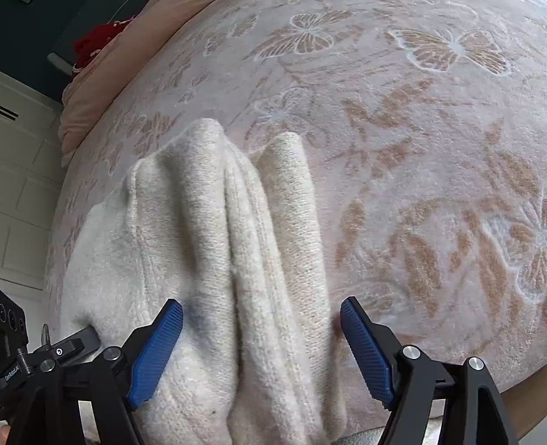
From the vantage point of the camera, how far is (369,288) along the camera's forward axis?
0.119m

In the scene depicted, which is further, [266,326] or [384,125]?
[384,125]

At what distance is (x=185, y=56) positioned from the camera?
47.6 cm

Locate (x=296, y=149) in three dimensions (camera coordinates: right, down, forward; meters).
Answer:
(0.015, -0.047, 0.156)

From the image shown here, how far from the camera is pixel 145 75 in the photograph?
64.1cm

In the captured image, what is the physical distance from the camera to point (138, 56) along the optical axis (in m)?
0.701

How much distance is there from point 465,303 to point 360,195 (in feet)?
0.281

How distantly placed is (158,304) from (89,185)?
609 millimetres

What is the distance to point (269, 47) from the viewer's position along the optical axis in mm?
282

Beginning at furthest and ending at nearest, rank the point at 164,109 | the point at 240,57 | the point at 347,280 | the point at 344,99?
the point at 164,109 > the point at 240,57 > the point at 344,99 > the point at 347,280

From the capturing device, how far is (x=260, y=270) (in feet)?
0.371

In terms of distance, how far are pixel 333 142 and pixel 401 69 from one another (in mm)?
96

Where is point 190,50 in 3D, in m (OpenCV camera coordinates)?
(-0.191, -0.419, 0.473)

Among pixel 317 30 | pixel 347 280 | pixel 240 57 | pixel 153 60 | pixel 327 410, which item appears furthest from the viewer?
pixel 153 60

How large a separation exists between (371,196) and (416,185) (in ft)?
0.093

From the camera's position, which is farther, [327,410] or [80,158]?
[80,158]

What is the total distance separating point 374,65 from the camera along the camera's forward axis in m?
0.172

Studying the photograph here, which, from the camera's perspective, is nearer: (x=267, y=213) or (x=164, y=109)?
(x=267, y=213)

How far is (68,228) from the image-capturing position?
21.22 inches

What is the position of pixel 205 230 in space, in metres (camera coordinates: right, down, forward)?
(-0.035, 0.004, 0.123)

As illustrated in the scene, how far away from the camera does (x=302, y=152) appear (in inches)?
6.21

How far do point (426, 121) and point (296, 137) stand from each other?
0.091 meters

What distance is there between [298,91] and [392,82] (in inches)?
3.45
